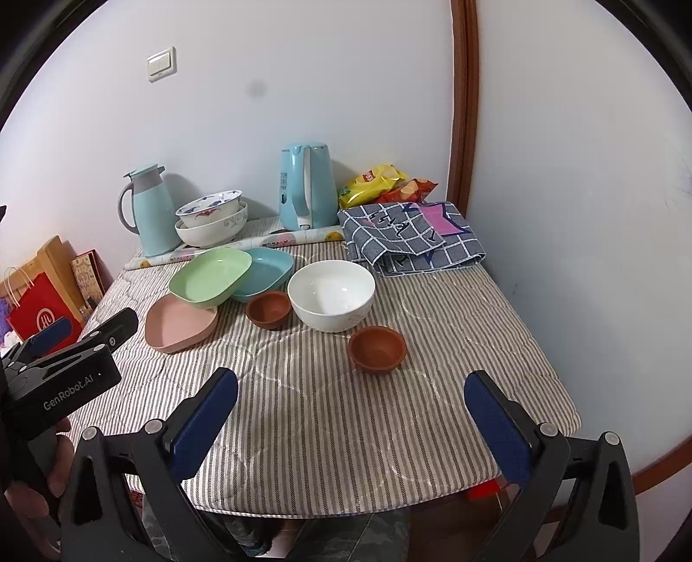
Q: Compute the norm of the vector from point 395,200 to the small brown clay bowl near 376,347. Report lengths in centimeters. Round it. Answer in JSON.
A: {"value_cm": 38}
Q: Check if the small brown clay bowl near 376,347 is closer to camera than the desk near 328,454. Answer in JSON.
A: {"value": false}
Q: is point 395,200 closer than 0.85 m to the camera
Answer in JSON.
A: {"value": true}
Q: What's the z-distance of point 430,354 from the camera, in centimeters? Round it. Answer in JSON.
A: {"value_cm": 34}
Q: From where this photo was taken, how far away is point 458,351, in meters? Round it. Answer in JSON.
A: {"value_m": 0.35}
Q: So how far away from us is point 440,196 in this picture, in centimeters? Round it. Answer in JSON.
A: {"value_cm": 75}
